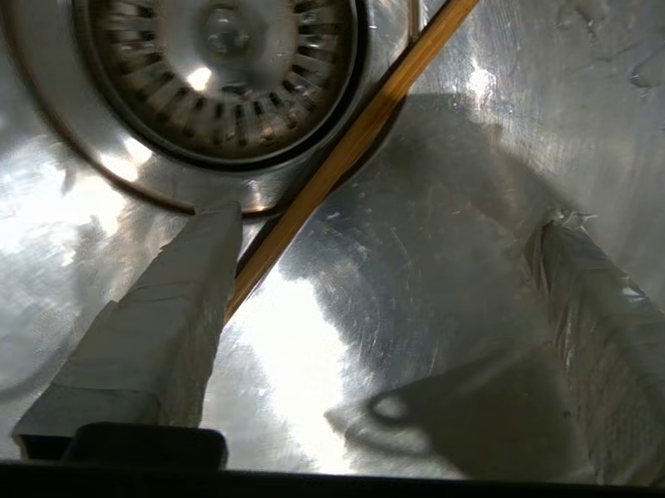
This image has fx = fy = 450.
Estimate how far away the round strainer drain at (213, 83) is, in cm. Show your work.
Real size ≈ 8.3 cm
Endpoints: (100, 83), (347, 83)
Size in the image = 347 - 100 = 247 px
Depth = focal length * real size / size in the image = 450 * 8.3 / 247 = 15.1 cm
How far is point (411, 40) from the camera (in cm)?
15.9
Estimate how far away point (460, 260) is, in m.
0.185
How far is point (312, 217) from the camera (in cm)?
17.0
